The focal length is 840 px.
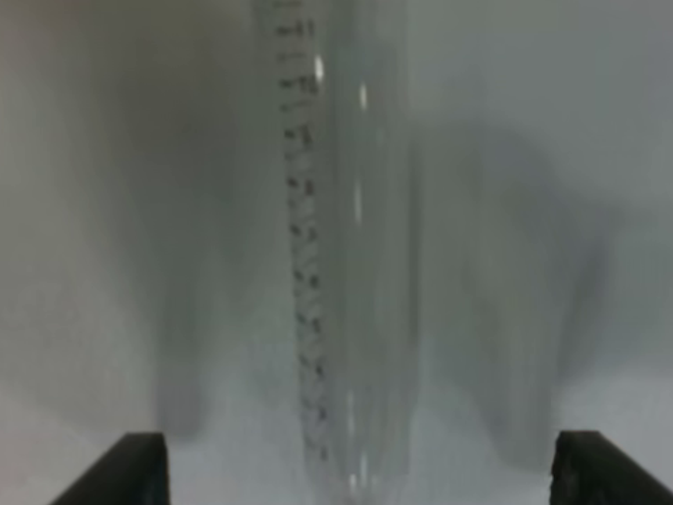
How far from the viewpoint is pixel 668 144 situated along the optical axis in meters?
0.123

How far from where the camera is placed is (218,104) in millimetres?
120

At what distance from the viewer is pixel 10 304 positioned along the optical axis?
127 mm

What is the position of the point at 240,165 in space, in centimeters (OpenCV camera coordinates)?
(-1.4, -1.3, 12.3)

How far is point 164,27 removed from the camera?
0.118 meters

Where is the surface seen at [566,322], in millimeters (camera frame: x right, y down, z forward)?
(35, 11, 129)

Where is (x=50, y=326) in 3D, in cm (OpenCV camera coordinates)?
(-4.3, 1.1, 12.8)

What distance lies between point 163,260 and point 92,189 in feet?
0.047

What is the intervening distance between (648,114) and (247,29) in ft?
0.190

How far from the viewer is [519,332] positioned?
13.0cm

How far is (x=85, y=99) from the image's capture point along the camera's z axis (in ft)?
0.393

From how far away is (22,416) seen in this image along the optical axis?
13.1 centimetres

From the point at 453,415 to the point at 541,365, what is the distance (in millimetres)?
16

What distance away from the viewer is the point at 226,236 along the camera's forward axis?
125 millimetres

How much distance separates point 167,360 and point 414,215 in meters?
0.044

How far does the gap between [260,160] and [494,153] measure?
0.111 feet

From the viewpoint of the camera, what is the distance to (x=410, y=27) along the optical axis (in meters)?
0.118
